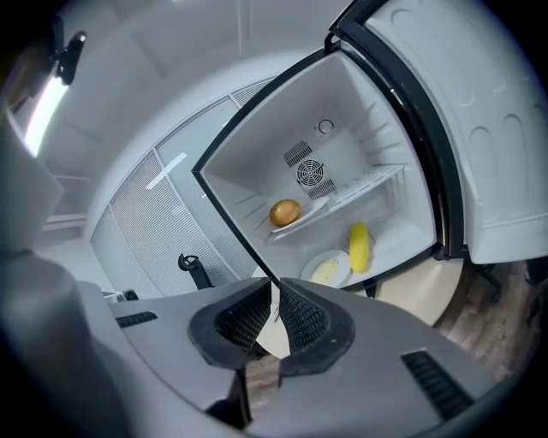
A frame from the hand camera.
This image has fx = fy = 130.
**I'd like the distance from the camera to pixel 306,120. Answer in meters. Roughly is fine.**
0.31

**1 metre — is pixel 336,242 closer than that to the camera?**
yes

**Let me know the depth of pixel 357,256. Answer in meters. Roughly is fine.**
0.26

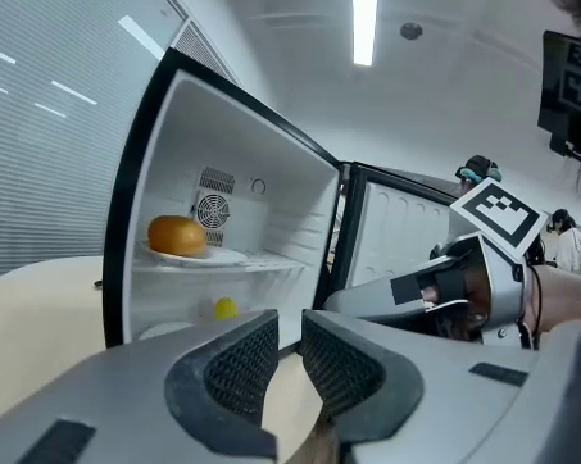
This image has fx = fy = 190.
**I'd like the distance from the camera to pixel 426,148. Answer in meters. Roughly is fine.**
2.30

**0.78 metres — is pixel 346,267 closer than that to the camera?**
yes

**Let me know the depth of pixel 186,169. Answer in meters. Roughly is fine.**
0.37

